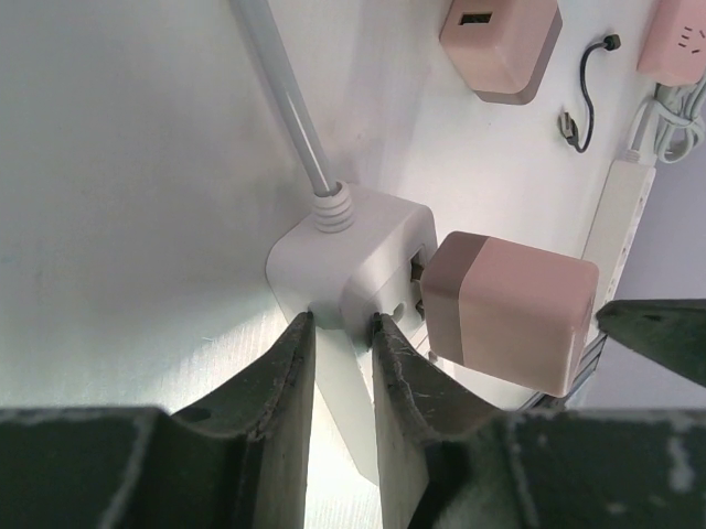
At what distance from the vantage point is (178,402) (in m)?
0.136

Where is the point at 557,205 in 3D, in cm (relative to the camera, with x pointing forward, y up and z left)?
(35.4, 4.4, -15.2)

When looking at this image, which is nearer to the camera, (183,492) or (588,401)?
(183,492)

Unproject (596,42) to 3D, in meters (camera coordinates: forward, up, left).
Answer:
(0.313, 0.147, -0.161)

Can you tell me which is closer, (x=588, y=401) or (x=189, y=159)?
(x=189, y=159)

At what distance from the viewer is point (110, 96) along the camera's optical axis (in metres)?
0.098

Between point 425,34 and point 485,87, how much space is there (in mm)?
38

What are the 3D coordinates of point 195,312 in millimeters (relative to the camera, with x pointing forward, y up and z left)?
(132, -13, 44)

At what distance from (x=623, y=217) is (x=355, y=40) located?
38.9 cm

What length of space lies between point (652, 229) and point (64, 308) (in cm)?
75.2

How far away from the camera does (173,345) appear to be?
5.07 inches

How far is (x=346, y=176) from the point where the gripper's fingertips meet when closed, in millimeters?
50

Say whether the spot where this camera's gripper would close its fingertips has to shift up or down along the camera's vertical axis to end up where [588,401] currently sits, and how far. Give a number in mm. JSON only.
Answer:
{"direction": "down", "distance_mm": 206}

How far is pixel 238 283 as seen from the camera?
0.140 m

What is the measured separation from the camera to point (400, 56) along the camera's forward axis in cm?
16.6

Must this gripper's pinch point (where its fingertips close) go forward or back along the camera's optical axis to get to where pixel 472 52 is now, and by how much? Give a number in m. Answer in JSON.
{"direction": "forward", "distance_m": 0.025}

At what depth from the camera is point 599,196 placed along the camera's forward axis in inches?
17.45

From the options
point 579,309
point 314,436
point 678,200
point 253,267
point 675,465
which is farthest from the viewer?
point 678,200

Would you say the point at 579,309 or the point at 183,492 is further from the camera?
the point at 579,309

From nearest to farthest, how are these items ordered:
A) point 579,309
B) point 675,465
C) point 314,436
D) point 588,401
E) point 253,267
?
point 675,465, point 579,309, point 253,267, point 314,436, point 588,401

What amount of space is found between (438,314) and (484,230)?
0.138 metres

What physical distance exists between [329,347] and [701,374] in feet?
0.412

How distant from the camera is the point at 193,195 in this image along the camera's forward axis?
0.120 meters

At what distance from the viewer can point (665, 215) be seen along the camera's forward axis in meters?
0.660

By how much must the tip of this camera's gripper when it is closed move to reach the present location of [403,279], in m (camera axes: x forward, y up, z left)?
(0.000, 0.014, -0.019)

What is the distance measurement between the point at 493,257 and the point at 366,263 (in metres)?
0.037

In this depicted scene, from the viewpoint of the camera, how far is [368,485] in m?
0.252
